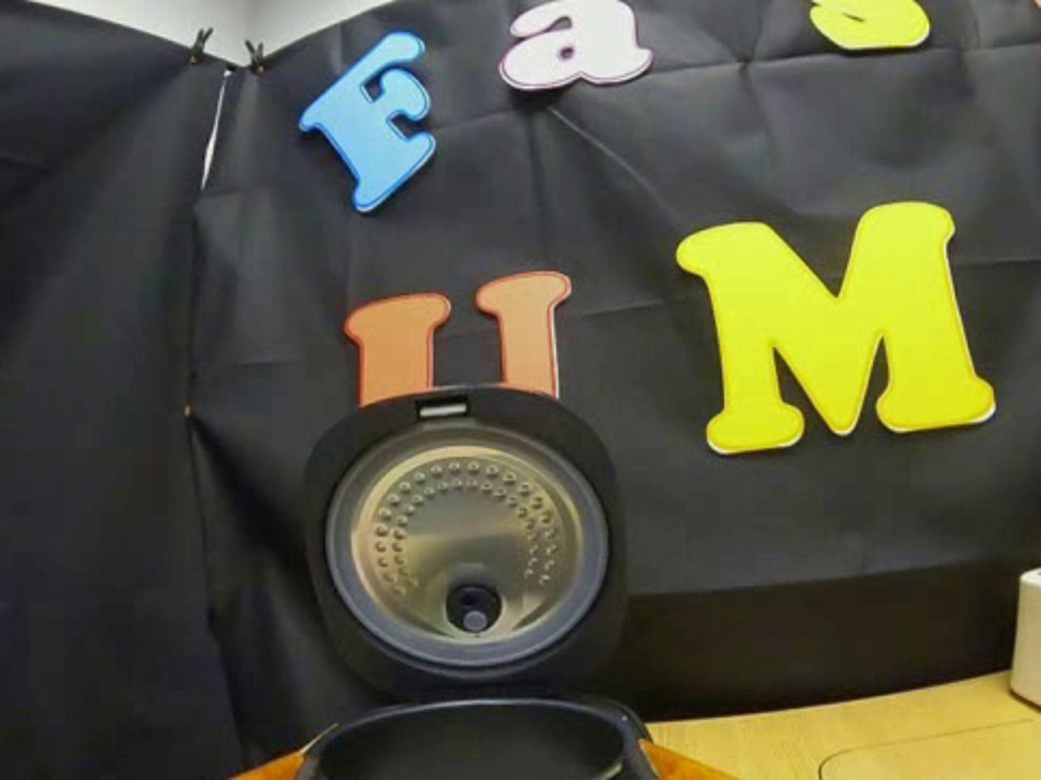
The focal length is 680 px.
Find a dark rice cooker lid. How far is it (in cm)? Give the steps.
Position in the image: (464, 526)
Edges: (310, 546), (620, 534)
Size in the image = √((620 − 310)² + (546 − 534)²) = 310 px
Real size ≈ 21.4 cm
Distance from the camera = focal length × real size ÷ size in the image = 680 × 21.4 ÷ 310 = 46.9 cm
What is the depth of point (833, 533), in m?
0.689
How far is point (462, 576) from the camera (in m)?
0.474
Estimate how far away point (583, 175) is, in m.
0.828
